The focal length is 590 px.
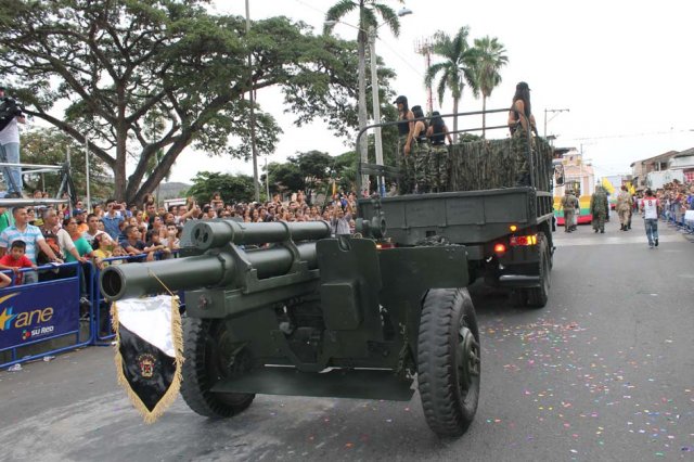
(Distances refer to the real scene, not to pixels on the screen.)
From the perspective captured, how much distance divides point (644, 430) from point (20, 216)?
7.41 m

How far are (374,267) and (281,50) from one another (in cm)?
2247

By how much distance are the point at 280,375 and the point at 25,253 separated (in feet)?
16.1

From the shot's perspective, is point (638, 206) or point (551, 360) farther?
point (638, 206)

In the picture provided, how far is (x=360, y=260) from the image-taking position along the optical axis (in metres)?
3.81

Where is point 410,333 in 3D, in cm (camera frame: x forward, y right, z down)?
(393, 43, 69)

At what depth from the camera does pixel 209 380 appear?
423 cm

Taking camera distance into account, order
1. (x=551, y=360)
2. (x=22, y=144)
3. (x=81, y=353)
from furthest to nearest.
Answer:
(x=22, y=144)
(x=81, y=353)
(x=551, y=360)

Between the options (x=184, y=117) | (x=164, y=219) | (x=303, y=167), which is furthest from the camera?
(x=303, y=167)

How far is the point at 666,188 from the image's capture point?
34594mm

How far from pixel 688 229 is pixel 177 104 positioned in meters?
20.8

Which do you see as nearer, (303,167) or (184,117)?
(184,117)

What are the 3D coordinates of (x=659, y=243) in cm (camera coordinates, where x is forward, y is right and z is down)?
(1694, 904, 36)

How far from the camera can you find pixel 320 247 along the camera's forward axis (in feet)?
12.6

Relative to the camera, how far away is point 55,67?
76.9 feet

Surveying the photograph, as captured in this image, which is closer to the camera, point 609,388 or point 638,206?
point 609,388

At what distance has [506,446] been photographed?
3.72 meters

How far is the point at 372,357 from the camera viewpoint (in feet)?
13.5

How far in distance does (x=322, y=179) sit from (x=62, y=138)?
20.1m

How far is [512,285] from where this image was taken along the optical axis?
794 centimetres

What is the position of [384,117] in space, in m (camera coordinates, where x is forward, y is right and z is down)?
(27.59, 1.76, -5.33)

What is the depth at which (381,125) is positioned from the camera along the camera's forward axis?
25.3ft

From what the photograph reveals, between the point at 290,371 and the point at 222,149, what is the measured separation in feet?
81.9
